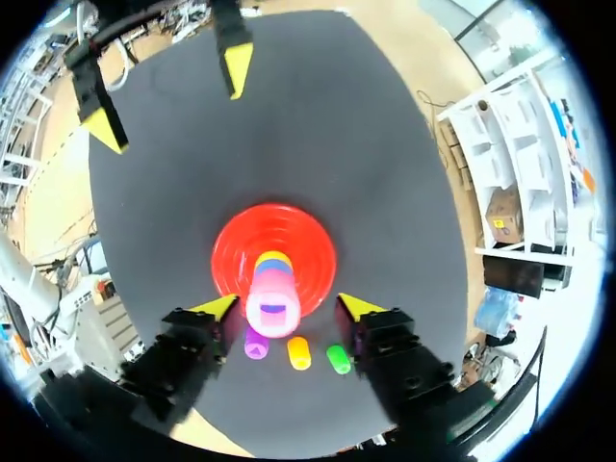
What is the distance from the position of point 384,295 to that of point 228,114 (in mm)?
389

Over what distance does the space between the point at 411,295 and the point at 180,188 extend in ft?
1.403

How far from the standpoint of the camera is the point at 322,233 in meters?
0.270

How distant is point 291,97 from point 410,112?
0.231 meters

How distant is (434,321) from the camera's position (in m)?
0.321

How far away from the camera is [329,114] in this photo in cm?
28.9

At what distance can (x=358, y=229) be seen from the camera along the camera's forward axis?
299 millimetres

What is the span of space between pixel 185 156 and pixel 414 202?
1.256ft

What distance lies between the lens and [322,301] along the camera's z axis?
29.5cm

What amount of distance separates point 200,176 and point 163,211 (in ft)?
0.268

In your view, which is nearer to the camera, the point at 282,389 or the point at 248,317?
the point at 248,317

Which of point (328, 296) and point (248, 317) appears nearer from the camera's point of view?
point (248, 317)

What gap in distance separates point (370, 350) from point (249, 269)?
21.6 cm

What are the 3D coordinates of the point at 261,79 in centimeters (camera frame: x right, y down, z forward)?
(-5.9, -24.6, 27.6)

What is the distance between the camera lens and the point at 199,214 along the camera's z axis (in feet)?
0.896

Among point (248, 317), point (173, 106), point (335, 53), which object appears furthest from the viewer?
point (335, 53)

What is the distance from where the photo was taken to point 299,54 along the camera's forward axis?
0.280m

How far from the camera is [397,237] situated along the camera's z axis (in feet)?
1.006

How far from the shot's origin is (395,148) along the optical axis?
0.993 feet

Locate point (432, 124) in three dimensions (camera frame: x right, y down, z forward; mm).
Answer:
(970, -714, 1076)

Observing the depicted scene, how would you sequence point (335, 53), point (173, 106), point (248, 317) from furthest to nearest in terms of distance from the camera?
point (335, 53), point (173, 106), point (248, 317)

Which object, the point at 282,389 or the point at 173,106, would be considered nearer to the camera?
the point at 173,106

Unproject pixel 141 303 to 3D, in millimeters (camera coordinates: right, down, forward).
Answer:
(-269, 138, 261)
